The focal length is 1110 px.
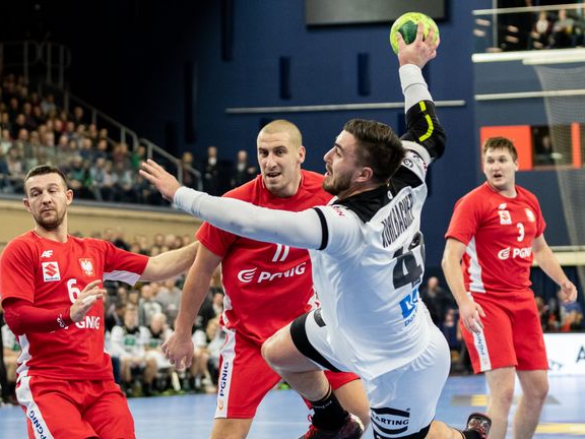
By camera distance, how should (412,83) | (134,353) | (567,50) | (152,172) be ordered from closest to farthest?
(152,172) → (412,83) → (134,353) → (567,50)

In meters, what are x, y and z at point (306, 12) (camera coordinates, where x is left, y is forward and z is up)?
(-0.39, 31.44, 5.83)

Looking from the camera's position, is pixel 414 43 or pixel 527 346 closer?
pixel 414 43

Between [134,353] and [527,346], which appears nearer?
[527,346]

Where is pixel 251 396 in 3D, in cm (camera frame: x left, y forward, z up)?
(23, 621, -99)

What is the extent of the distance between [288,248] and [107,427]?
4.61ft

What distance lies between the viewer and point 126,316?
1750 centimetres

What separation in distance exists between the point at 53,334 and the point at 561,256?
66.1ft

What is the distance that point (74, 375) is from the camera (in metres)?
5.79

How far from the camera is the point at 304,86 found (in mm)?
31502

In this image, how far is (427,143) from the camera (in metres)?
5.54

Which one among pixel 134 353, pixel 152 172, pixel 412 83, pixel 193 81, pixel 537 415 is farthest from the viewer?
pixel 193 81

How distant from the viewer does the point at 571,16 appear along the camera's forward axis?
81.1ft

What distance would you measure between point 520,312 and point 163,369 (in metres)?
11.0

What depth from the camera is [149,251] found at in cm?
2177

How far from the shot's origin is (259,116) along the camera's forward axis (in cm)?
3171

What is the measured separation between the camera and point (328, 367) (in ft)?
18.6

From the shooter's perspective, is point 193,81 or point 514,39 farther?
point 193,81

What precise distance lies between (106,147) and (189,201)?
76.0 feet

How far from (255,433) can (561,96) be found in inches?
654

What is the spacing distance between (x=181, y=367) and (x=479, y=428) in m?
1.74

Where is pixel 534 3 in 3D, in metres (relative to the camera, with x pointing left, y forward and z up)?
(-5.85, 27.06, 5.22)

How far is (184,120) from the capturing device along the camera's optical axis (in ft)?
106
